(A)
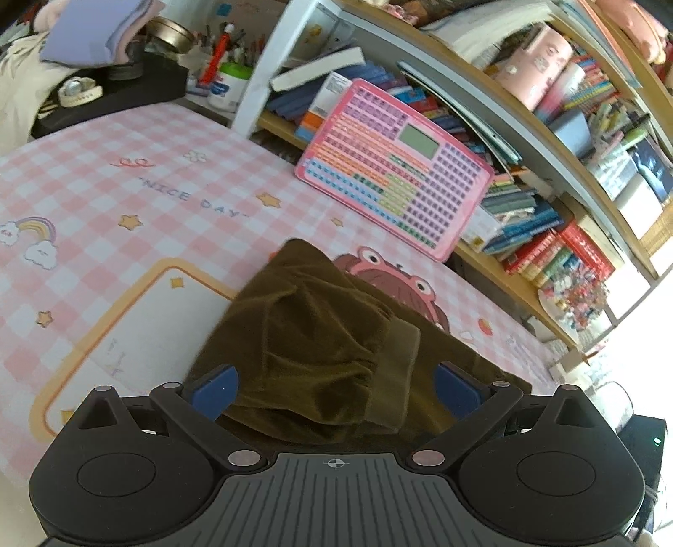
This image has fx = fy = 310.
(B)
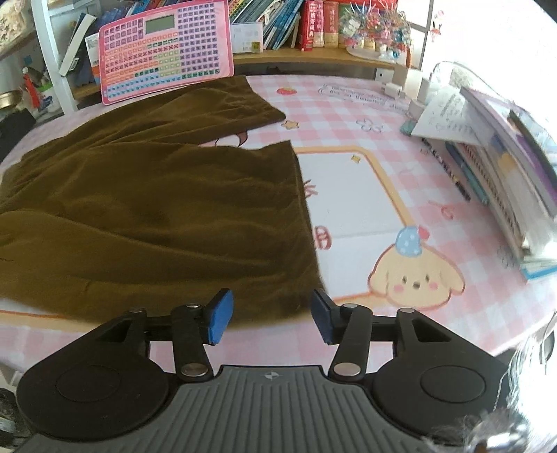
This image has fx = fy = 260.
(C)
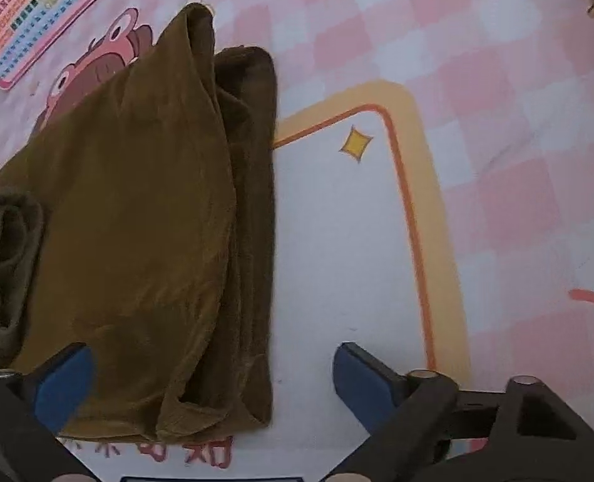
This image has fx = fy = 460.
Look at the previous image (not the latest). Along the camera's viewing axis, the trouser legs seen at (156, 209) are 24.0 cm out.
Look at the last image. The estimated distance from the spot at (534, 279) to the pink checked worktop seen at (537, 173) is 3.6 cm.
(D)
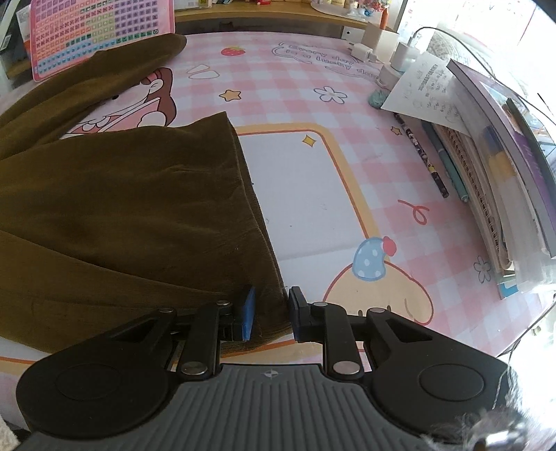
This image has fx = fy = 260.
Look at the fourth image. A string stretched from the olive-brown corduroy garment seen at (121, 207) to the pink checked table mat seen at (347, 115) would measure 25.7 cm.
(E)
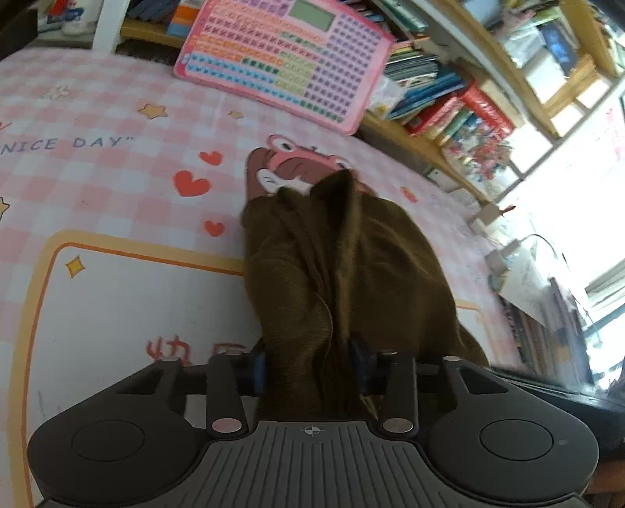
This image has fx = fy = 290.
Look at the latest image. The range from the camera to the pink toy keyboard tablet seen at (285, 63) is 35.3 cm.
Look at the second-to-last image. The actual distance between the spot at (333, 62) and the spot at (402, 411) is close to 44.3 cm.
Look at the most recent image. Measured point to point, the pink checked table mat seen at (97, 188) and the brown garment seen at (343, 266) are 19.4 cm apart.
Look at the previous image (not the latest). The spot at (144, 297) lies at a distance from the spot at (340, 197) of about 16.9 cm.
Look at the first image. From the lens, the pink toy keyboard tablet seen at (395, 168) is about 50.7 cm away.
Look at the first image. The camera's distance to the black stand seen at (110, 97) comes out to 34.8 cm.
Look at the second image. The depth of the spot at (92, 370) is 4.8 cm.
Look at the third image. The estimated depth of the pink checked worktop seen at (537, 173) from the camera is 14.5 cm.
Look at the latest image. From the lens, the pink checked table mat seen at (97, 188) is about 17.4 cm away.
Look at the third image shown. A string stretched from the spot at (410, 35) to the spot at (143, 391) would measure 19.5 cm.
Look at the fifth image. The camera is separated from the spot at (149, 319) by 15.4 cm.
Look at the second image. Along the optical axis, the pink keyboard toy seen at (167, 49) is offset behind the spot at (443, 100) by 10.7 cm.
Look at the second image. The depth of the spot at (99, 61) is 40.7 cm.
